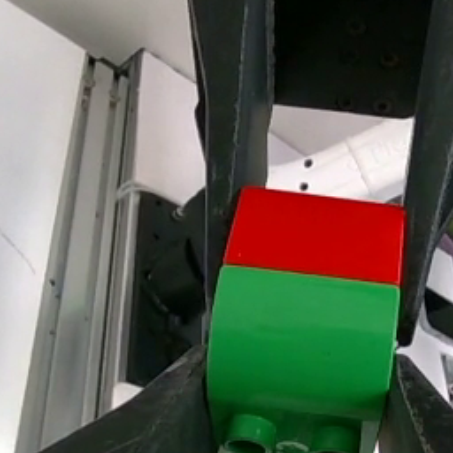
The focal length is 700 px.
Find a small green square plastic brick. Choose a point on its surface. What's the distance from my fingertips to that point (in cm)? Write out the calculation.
Where the fingertips would meet: at (297, 365), depth ~ 14.9 cm
Small green square plastic brick: at (299, 344), depth ~ 12.0 cm
Forward = object depth - fingertip depth = 12.0 - 14.9 = -2.9 cm
Right of the fingertips ~ 0.2 cm
Down from the fingertips ~ -0.7 cm
Distance = sqrt(forward**2 + right**2 + down**2) = sqrt((-2.9)**2 + 0.2**2 + (-0.7)**2) = 3.0 cm
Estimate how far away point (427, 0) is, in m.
0.168
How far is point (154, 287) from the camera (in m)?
0.602
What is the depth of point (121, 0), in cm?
70.8
